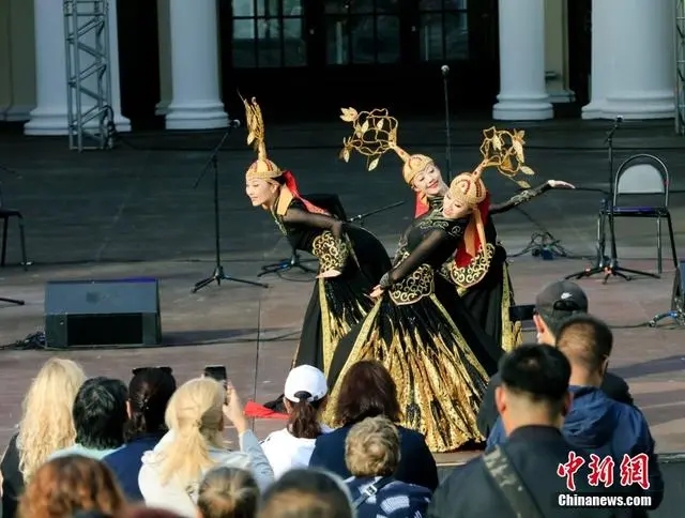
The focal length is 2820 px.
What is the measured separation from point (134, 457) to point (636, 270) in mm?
13582

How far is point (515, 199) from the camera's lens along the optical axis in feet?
52.1

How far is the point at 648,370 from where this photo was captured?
17.0 metres

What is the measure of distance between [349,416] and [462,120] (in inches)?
1335

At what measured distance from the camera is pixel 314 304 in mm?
15538

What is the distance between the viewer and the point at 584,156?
3487 cm

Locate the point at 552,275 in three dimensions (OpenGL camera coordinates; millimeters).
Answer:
(1665, -131, -22321)

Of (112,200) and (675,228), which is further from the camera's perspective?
(112,200)

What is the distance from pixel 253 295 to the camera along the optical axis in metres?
21.6

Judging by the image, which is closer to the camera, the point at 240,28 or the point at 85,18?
the point at 85,18

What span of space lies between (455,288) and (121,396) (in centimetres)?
567

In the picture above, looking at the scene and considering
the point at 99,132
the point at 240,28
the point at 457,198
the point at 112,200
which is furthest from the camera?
the point at 240,28

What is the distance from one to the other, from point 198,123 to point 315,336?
87.4ft

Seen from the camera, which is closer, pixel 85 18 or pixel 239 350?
pixel 239 350

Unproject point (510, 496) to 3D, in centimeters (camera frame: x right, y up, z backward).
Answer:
(41, -57, -683)

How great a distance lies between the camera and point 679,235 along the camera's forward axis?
1001 inches

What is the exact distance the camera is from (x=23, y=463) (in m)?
9.68

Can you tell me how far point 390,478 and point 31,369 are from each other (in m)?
8.99

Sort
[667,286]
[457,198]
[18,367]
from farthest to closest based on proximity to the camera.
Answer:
[667,286], [18,367], [457,198]

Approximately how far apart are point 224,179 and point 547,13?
1611 cm

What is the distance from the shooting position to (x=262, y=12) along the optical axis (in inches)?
2064

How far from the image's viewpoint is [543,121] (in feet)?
138

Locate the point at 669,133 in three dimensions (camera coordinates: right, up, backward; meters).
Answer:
(4.50, 1.73, -38.81)
